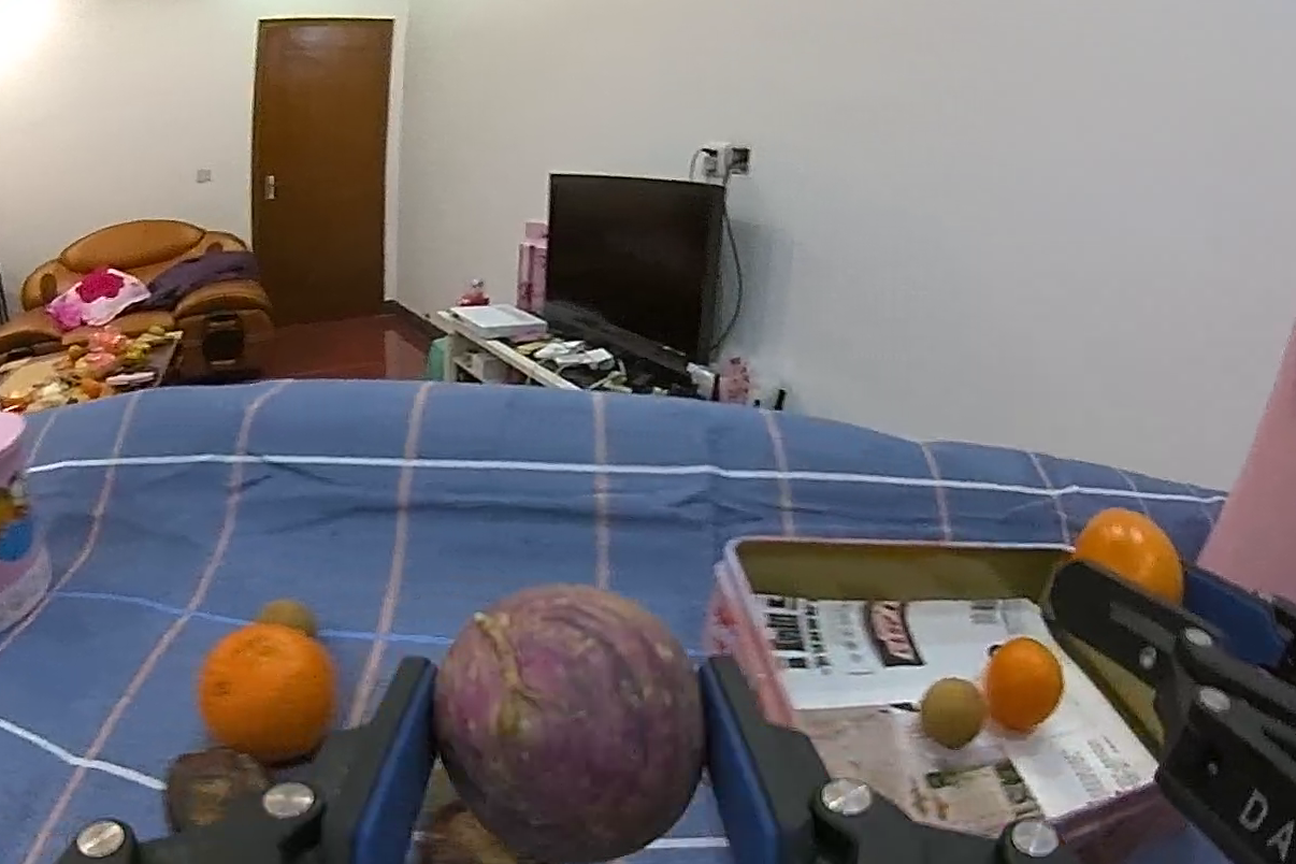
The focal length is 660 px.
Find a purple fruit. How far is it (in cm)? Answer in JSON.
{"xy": [571, 720], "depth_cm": 9.0}
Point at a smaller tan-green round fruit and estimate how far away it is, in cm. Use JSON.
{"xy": [952, 710], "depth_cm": 20.3}
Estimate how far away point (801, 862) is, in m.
0.067
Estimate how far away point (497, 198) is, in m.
2.677
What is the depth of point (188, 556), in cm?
27.9
